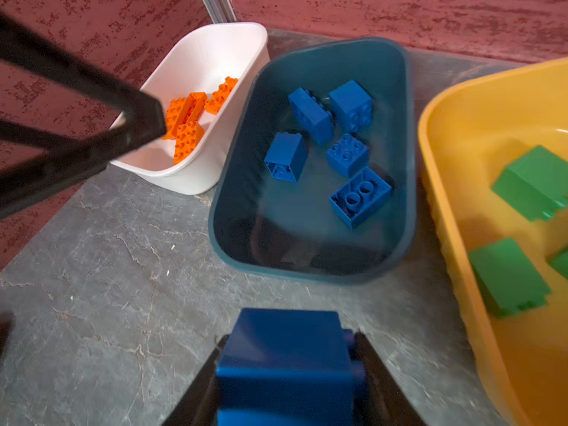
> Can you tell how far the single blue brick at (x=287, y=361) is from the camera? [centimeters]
About 7.2 cm.
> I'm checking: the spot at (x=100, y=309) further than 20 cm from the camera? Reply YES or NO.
YES.
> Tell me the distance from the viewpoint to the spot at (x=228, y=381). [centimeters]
About 7.0 cm.
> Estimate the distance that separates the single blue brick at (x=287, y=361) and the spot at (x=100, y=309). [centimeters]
About 31.6 cm.
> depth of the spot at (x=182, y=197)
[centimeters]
About 33.4 cm.
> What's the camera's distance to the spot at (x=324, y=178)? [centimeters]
About 27.7 cm.
